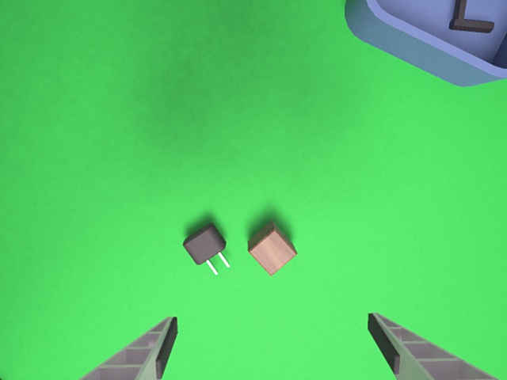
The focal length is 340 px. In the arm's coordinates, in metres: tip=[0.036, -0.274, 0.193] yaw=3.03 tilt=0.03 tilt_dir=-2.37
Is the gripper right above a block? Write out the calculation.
Block: at (271, 248)
Where the gripper would land: (261, 251)
Error right in the image: about 0.008 m
Error up in the image: about 0.003 m
Image right, in the arm's axes = (cos(yaw), sin(yaw)) = (cos(3.03), sin(3.03)) = (-0.994, 0.111)
Image up, in the arm's axes = (-sin(yaw), cos(yaw)) = (-0.111, -0.994)
Move = error right * image right + error up * image up = 0.008 * (-0.994, 0.111) + 0.003 * (-0.111, -0.994) = (-0.008, -0.002) m
Goal = tip + move = (0.036, -0.274) + (-0.008, -0.002) = (0.028, -0.276) m
Distance to move = sqrt((-0.008)^2 + (-0.002)^2) = 0.008 m
Lined up (within 0.02 m)? 0.008 < 0.02, so yes
